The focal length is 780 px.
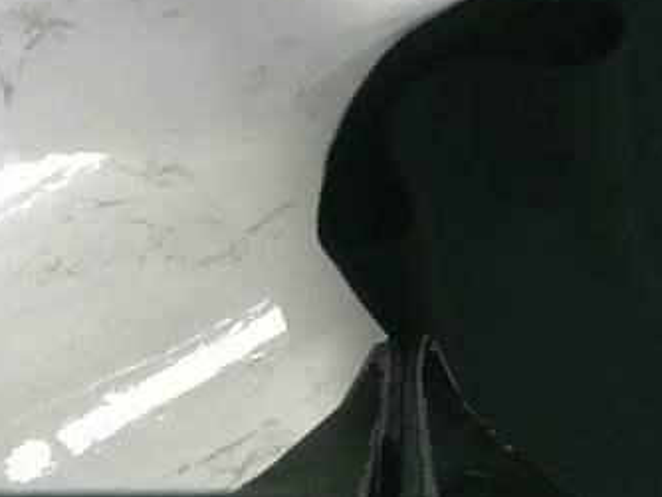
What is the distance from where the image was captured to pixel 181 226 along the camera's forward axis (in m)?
0.190

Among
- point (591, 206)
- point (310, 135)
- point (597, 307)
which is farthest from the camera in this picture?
point (597, 307)

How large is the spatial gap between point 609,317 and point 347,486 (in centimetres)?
20.1

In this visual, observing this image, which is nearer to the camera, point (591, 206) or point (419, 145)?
point (419, 145)

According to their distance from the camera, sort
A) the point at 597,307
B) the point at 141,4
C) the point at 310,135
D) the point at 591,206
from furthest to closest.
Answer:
the point at 597,307
the point at 591,206
the point at 310,135
the point at 141,4

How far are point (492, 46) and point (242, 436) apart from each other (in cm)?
13.1

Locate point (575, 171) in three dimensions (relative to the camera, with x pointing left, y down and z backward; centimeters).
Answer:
(-7.1, -2.2, -21.9)

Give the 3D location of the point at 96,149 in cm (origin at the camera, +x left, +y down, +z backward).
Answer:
(5.0, -2.1, -17.3)

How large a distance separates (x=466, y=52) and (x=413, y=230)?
4.8 centimetres

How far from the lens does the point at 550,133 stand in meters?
0.210

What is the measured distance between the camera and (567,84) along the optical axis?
203mm

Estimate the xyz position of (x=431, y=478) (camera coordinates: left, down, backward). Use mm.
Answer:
(-11, 24, -80)

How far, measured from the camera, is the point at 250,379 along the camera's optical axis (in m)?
0.222

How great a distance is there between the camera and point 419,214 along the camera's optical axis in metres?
0.207

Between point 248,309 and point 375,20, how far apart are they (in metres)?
0.082

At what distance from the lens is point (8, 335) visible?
0.617ft

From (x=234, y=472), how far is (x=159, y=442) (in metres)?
0.028

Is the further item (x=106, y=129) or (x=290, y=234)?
(x=290, y=234)

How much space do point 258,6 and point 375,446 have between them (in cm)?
11.1

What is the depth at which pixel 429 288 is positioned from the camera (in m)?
0.220

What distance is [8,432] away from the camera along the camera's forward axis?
0.660ft

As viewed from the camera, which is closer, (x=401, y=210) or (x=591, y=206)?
(x=401, y=210)

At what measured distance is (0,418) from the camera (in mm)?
198
